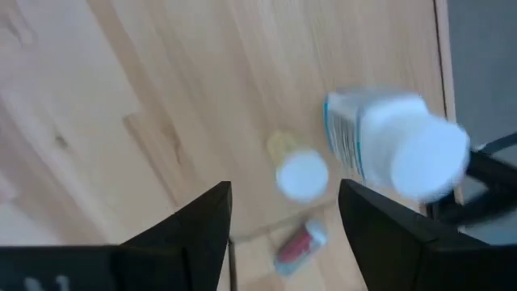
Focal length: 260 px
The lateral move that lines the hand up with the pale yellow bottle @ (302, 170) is 1.0 centimeters right.
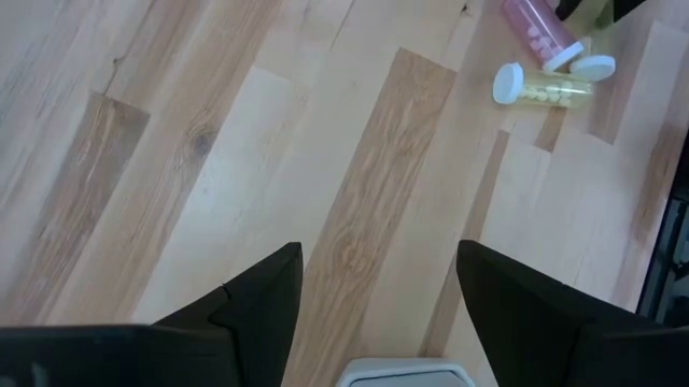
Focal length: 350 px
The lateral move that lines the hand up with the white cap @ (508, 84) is 9.8 centimeters right.
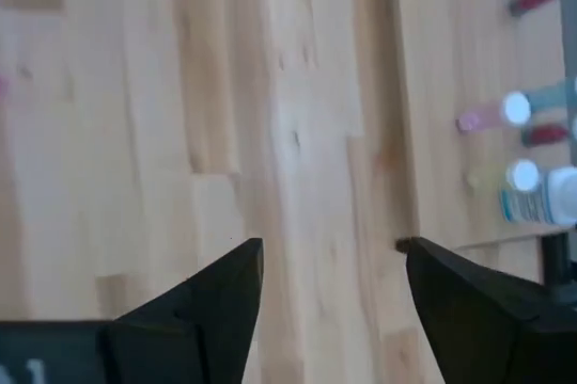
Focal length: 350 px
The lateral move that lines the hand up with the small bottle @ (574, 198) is 20.8 centimeters right.
